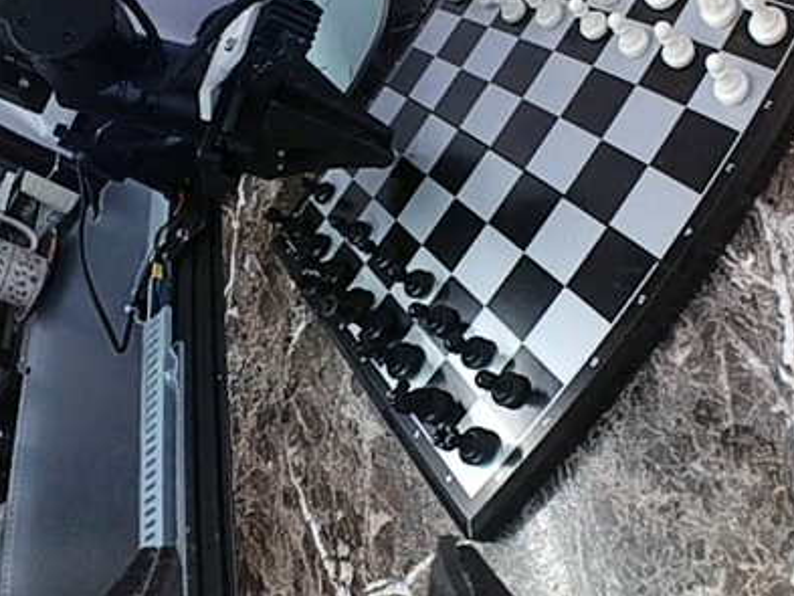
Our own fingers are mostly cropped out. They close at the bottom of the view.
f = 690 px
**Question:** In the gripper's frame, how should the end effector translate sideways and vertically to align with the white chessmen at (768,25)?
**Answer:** In the gripper's frame, pointing the fingers straight at the white chessmen at (768,25) calls for a shift of 19.3 centimeters right and 6.2 centimeters up.

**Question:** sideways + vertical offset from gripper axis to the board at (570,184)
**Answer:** Aligning the claw with the board at (570,184) in the gripper's frame takes 12.4 centimeters right and 2.7 centimeters down.

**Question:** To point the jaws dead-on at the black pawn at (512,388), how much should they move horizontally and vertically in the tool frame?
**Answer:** The alignment correction needed for the black pawn at (512,388) in gripper coordinates is 8.8 centimeters right and 9.6 centimeters down.

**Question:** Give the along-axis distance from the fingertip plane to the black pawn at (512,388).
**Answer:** The remaining forward travel before the fingers are even with the black pawn at (512,388) is 16.2 centimeters.

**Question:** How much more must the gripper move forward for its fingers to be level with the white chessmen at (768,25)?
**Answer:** The gripper's remaining advance to be level with the white chessmen at (768,25) is 18.8 centimeters.

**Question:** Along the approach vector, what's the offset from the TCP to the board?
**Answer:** Moving straight along its axis, the tool tip reaches the level of the board after 22.4 centimeters.

